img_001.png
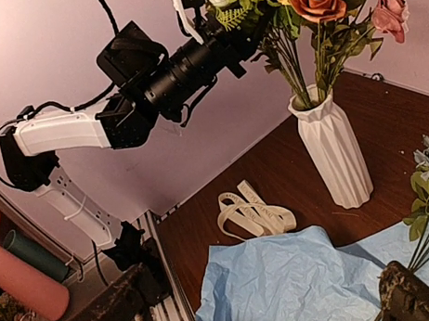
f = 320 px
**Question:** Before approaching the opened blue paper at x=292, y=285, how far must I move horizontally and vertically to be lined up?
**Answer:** right by 0.05 m, down by 0.35 m

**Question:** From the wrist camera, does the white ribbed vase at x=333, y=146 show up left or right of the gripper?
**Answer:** right

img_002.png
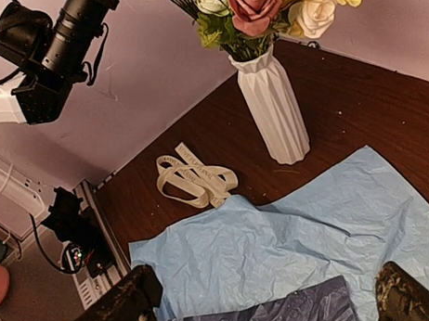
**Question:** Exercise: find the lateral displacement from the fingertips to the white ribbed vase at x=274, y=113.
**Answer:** right by 0.02 m

